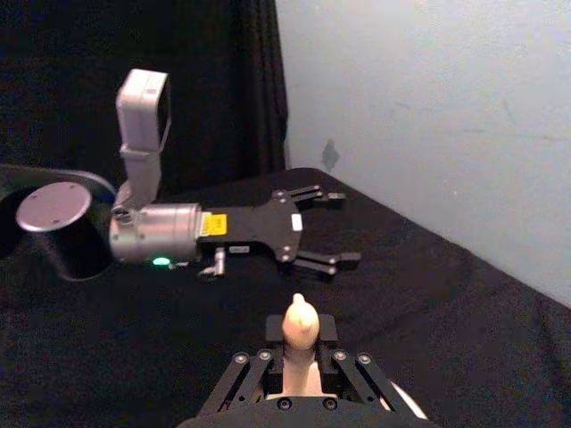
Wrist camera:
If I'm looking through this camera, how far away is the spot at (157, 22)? Approximately 76.2 cm.
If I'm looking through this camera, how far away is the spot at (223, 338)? Approximately 38.2 cm.
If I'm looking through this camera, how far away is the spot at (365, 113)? Approximately 63.7 cm.
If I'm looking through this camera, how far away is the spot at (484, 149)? Approximately 44.3 cm.
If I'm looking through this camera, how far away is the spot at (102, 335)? Approximately 38.9 cm.
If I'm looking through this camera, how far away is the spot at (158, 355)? Approximately 36.3 cm.
